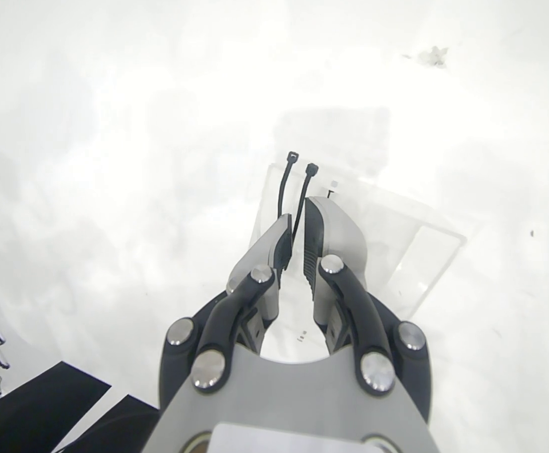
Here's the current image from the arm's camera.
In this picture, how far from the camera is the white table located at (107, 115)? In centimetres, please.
18.4 centimetres
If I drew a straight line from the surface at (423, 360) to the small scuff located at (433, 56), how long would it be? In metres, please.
0.131 metres
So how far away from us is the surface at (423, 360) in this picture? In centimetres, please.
6.1 centimetres
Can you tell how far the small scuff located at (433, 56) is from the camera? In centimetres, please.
9.6 centimetres
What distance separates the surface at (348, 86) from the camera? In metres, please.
0.114 metres
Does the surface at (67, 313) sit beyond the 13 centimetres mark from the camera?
yep
